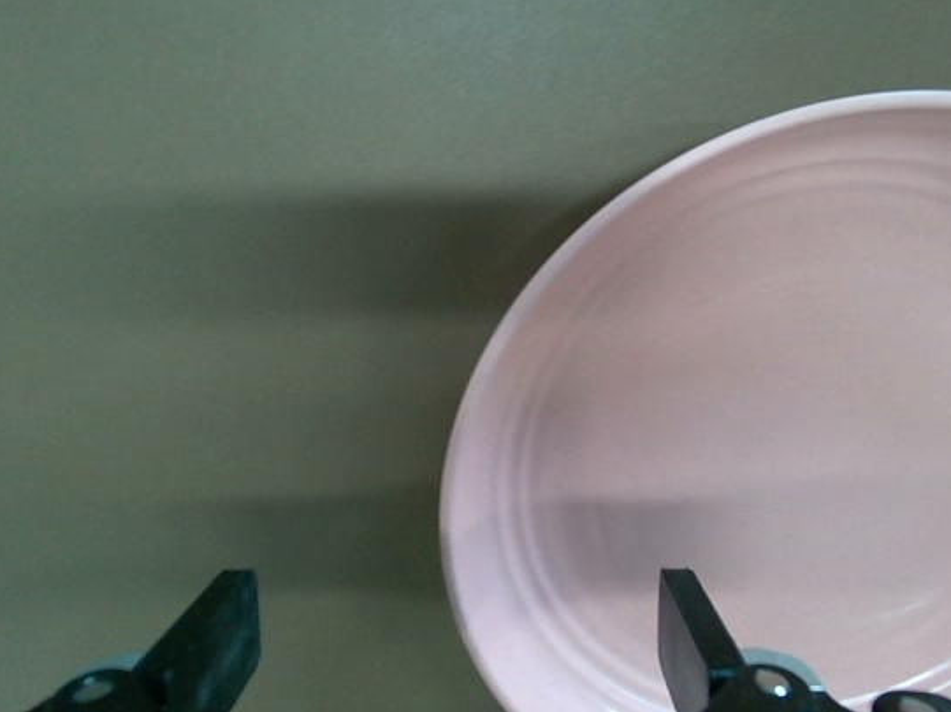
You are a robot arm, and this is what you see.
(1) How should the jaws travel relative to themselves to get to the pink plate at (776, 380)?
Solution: Right 79 mm; up 48 mm; forward 11 mm
